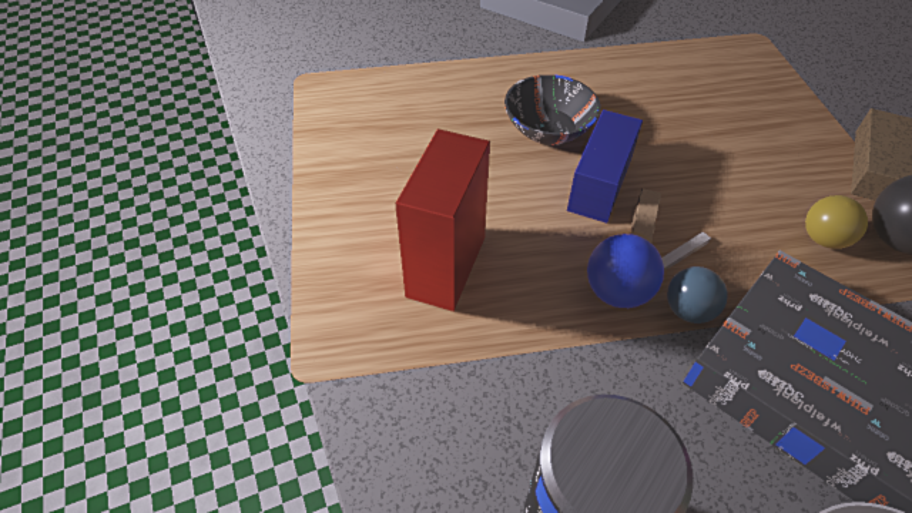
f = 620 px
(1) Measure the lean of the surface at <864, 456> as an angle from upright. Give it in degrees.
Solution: 89°
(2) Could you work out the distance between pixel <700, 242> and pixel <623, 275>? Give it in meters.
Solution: 0.114 meters
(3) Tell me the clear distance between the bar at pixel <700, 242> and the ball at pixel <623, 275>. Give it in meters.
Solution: 0.012 meters
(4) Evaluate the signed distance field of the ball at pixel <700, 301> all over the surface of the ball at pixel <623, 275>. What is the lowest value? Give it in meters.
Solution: 0.006 meters
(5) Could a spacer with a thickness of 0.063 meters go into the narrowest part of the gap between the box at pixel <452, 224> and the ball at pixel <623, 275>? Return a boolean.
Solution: true
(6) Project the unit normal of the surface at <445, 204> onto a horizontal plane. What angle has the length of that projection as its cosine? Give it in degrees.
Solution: 90°
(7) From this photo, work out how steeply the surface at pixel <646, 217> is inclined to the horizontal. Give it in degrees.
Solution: 0°
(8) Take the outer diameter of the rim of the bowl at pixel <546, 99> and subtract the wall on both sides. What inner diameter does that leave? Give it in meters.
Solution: 0.086 meters
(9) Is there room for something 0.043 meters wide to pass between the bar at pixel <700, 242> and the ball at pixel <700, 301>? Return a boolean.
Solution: false
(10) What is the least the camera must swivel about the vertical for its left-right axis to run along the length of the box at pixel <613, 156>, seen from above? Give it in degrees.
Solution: 66°
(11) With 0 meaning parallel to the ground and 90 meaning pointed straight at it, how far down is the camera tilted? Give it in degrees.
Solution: 51°
